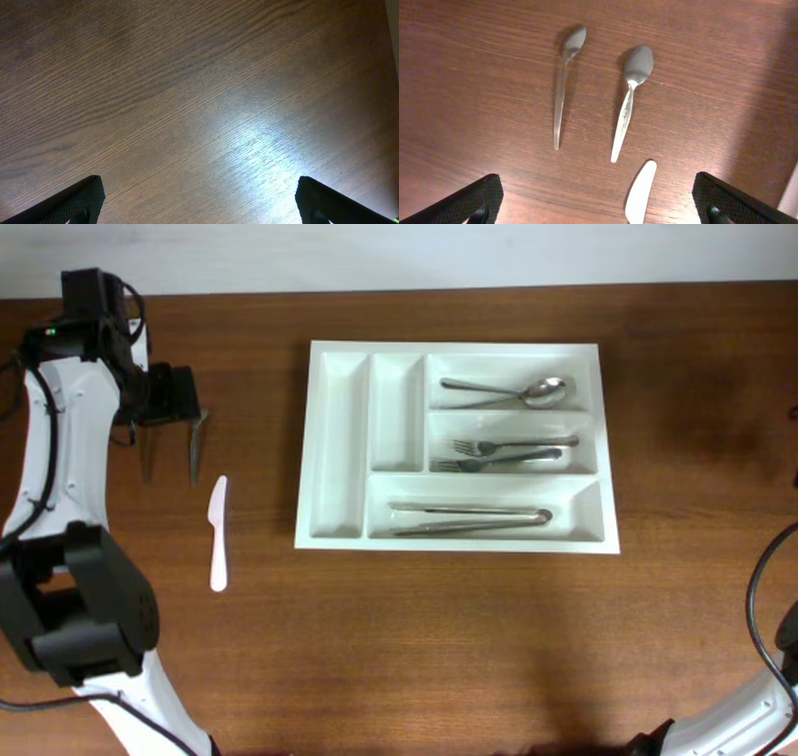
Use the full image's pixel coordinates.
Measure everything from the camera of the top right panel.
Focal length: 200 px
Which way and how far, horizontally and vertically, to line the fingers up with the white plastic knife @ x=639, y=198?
4.8 cm to the right; 12.4 cm down.

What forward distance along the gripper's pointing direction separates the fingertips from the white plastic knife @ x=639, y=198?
Approx. 9.9 cm.

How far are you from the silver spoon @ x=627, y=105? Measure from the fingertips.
Approx. 13.8 cm.

